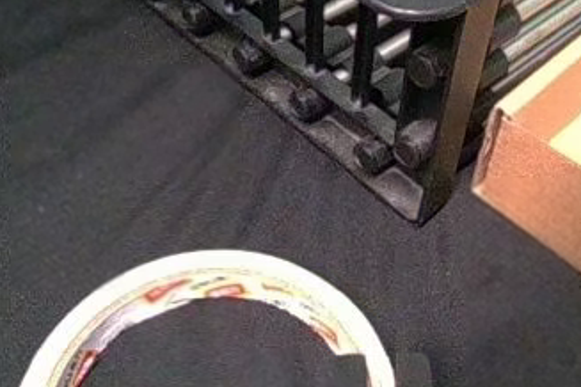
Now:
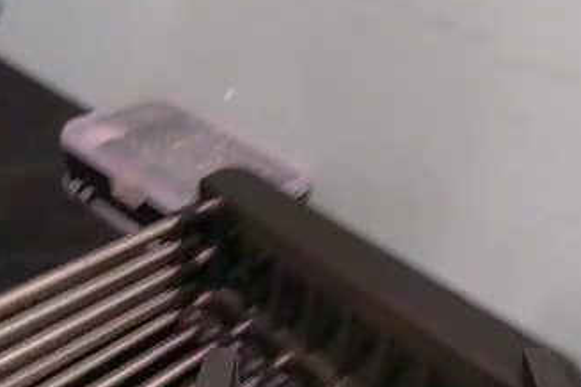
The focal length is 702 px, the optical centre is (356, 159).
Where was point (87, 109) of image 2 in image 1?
out of view
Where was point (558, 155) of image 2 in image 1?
out of view
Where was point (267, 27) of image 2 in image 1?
out of view
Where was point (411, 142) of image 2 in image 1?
out of view
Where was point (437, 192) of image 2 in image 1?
out of view
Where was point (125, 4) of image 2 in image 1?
out of view
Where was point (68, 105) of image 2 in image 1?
out of view
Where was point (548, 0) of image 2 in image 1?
out of view
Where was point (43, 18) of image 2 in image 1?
out of view
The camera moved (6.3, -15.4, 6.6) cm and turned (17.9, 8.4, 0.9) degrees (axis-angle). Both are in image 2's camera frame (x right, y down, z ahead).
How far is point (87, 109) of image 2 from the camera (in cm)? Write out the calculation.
Match in image 1: out of view, so can't triangulate
Depth ≈ 61.7 cm
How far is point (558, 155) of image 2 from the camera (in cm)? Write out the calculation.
Match in image 1: out of view, so can't triangulate
Depth ≈ 35.3 cm
